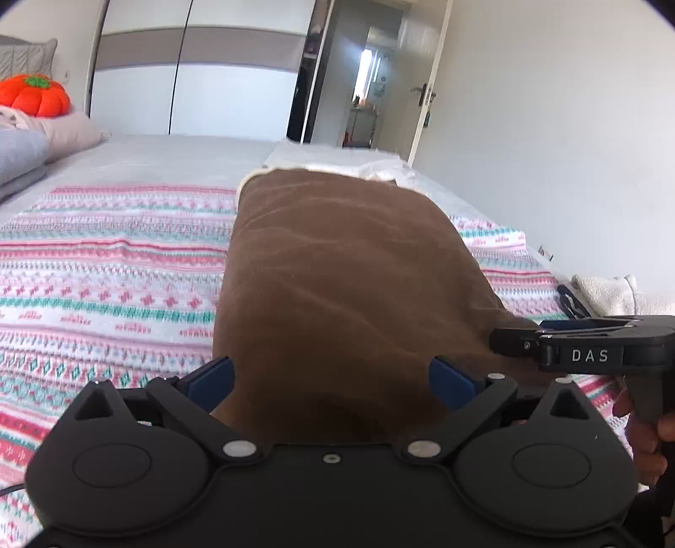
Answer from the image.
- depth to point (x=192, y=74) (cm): 161.9
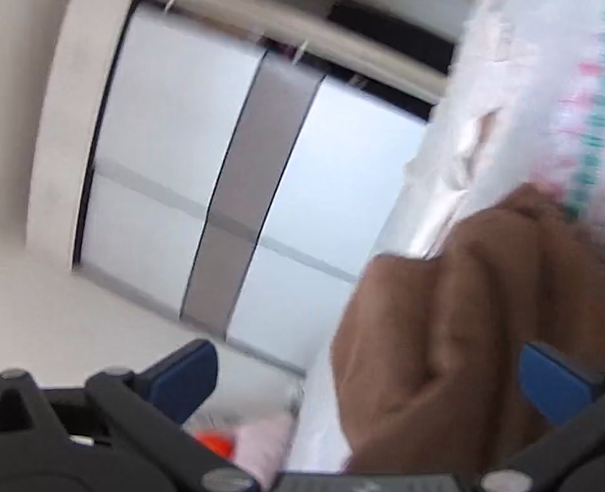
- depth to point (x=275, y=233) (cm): 236.0
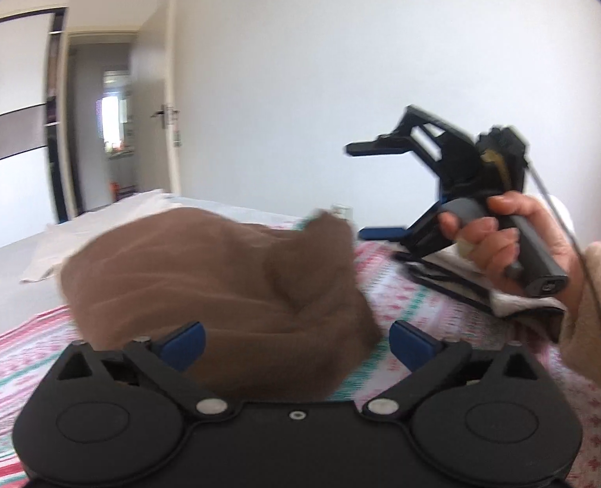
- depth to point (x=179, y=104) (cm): 176.6
